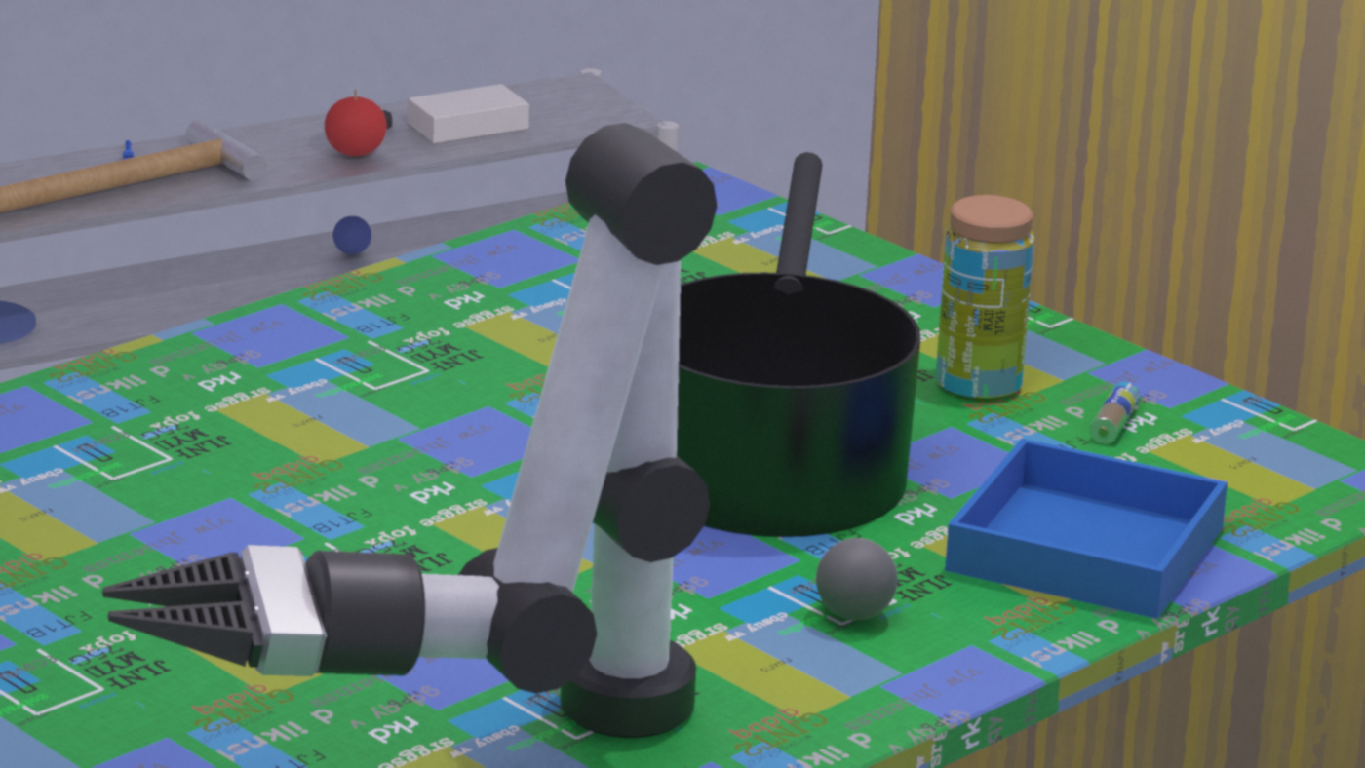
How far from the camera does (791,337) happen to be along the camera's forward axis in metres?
3.05

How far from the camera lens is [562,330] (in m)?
2.52

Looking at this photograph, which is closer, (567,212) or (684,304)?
(684,304)

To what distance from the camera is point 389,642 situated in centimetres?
246.8

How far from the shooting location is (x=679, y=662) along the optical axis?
2.66 metres

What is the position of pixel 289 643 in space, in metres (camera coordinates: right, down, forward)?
(-0.228, 0.151, 2.441)

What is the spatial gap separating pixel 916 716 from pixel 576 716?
21.9cm

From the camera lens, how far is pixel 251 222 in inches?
226.46

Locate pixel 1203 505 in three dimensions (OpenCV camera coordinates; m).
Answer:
(0.358, 0.083, 2.892)

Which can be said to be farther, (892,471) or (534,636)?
(892,471)

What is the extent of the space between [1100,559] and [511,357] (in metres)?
0.55

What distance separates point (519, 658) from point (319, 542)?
40.4cm

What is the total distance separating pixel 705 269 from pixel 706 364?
293 millimetres

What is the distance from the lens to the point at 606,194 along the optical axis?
2.49 meters

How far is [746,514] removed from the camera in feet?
9.50

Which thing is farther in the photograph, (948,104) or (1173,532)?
(948,104)

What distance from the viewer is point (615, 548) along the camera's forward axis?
2.60 m
